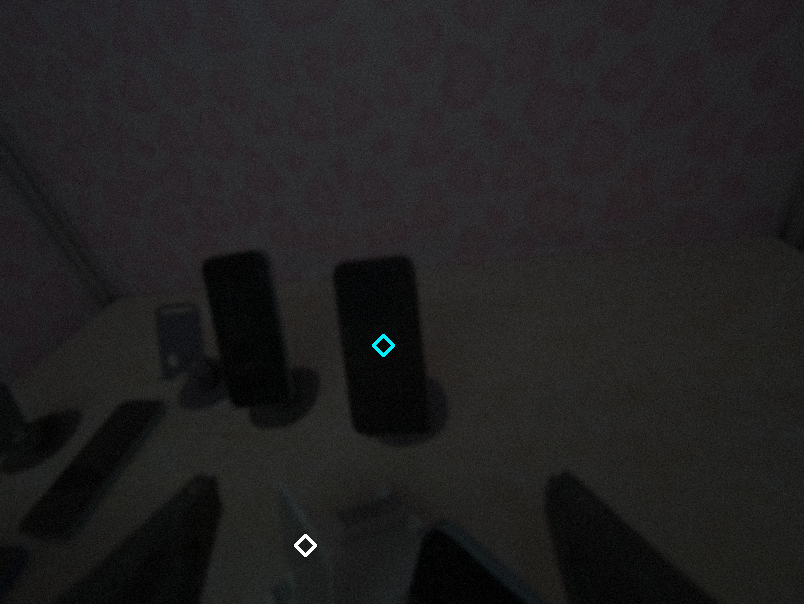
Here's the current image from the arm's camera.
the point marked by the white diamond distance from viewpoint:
206 millimetres
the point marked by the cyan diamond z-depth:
305 millimetres
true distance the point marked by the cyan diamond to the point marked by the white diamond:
144 millimetres
